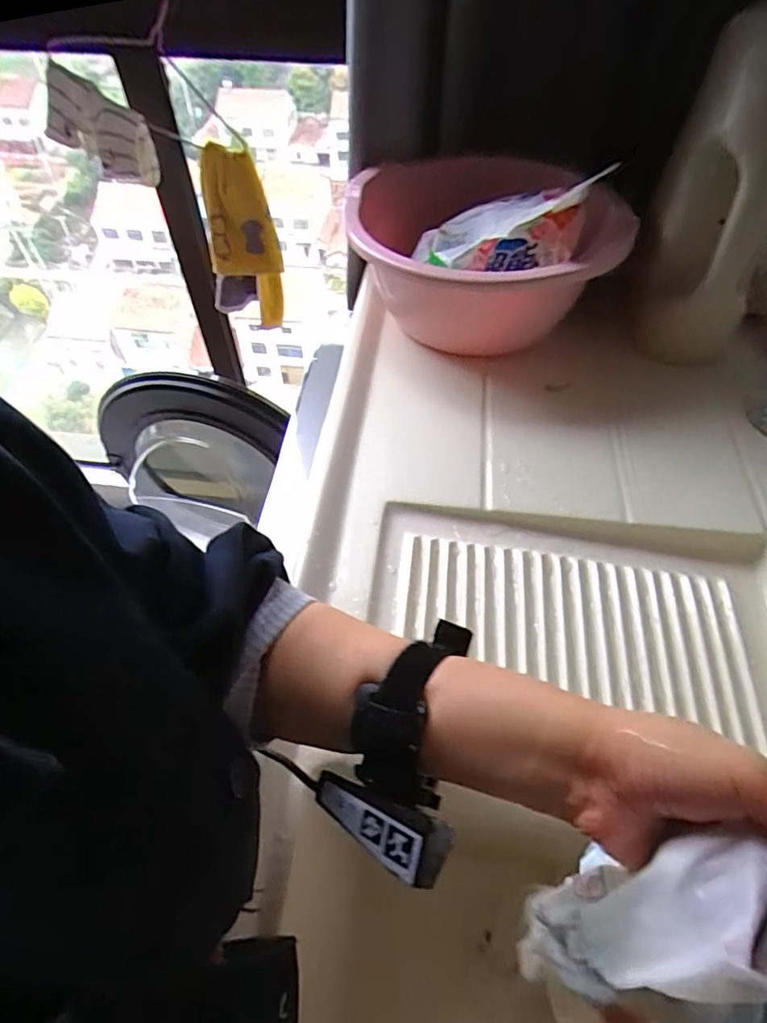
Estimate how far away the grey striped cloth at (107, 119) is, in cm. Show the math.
Edges: (46, 95), (160, 174)
Physical size: about 20.6 cm
Size in pixels = sqrt((160 - 46)^2 + (174 - 95)^2) = 139 px
Focal length: about 540 px
Distance = focal length * physical size / size in pixels = 540 * 20.6 / 139 = 80.0 cm
